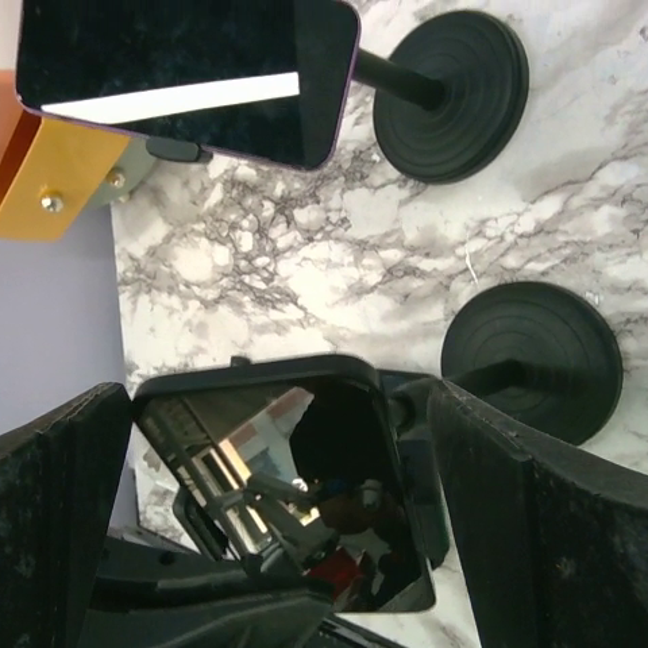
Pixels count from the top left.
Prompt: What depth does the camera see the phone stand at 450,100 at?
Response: ~0.348 m

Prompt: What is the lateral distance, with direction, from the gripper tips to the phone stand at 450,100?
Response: Right 0.109 m

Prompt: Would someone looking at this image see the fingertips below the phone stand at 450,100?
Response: Yes

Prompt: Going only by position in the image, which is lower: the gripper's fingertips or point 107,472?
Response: Point 107,472

